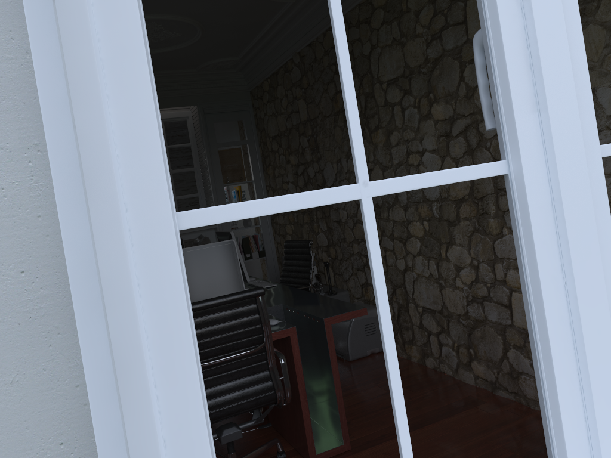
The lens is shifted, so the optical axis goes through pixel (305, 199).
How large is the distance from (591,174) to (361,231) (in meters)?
3.65

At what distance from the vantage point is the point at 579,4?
2377 mm

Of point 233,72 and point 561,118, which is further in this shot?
point 233,72

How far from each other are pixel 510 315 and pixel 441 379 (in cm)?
85

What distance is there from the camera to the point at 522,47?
856mm

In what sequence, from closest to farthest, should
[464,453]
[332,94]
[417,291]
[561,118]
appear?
[561,118]
[464,453]
[417,291]
[332,94]

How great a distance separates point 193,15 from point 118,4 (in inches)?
157

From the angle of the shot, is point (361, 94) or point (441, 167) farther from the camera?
point (361, 94)

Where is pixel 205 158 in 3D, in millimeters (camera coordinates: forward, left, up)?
(6322, 1196, 493)

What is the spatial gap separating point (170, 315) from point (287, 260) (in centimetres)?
412

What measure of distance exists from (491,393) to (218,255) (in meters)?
1.90

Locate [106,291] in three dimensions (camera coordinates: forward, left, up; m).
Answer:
(0.58, 0.22, -0.10)

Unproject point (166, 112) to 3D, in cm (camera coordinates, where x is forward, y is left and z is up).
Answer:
(654, 172, 108)

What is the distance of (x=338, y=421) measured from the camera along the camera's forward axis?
2.87 m

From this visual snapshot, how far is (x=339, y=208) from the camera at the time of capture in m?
4.83

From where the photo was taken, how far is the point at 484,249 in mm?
3171

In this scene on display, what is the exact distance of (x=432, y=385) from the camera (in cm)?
356

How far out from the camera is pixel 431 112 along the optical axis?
341 centimetres

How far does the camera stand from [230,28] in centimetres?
480

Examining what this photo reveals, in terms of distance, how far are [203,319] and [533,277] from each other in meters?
1.74

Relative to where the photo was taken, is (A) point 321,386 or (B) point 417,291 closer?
(A) point 321,386

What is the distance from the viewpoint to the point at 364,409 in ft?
11.0

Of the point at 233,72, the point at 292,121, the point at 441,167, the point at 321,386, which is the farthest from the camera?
the point at 233,72
